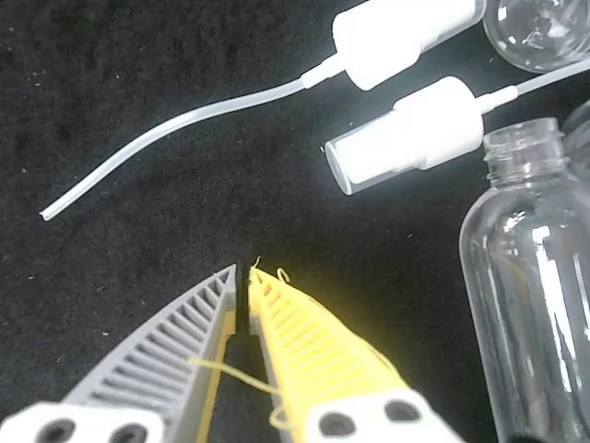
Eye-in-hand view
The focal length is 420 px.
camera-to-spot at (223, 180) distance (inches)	6.6
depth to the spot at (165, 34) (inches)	6.6
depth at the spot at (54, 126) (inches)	6.7
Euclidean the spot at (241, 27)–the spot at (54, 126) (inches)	3.4
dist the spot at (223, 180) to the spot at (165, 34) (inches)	2.5
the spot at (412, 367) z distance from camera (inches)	6.7
